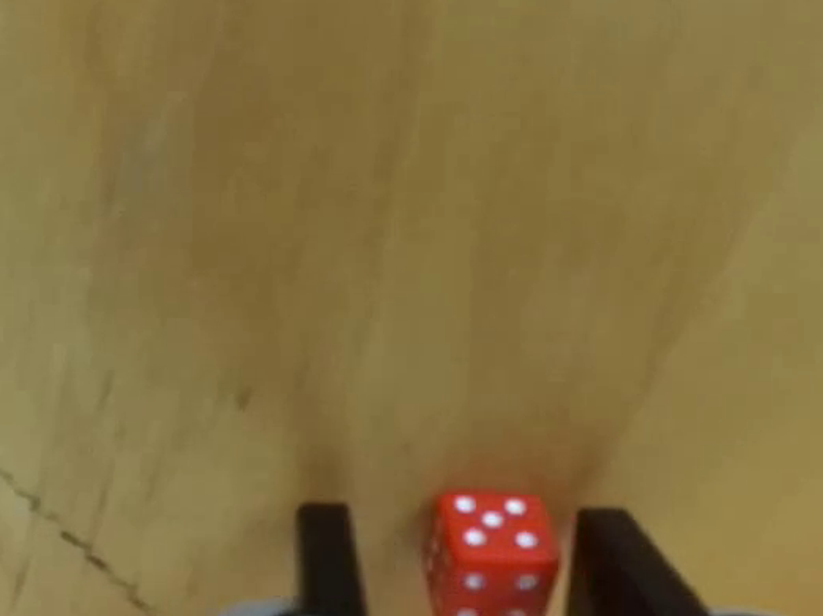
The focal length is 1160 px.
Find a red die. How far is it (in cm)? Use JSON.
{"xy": [494, 561], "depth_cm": 16.3}
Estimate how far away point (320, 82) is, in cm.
13.6
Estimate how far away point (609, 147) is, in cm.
14.2
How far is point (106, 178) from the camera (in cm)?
14.2
